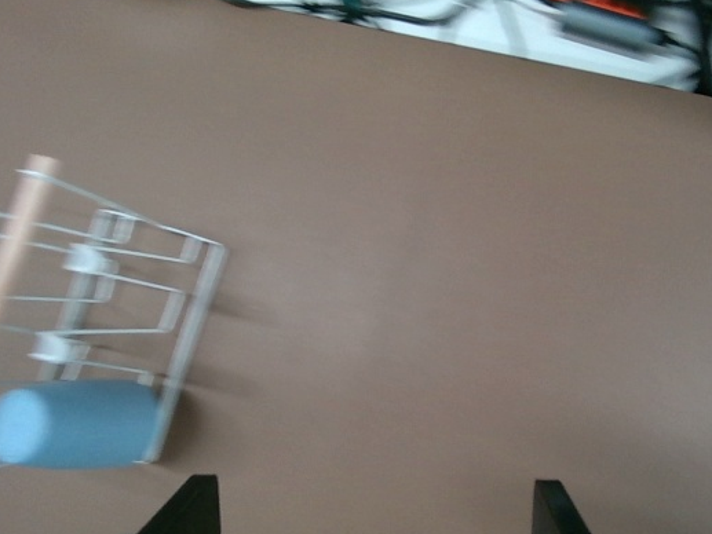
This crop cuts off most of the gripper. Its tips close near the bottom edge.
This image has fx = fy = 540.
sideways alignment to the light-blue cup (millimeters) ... left: 237
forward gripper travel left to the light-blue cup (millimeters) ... 232
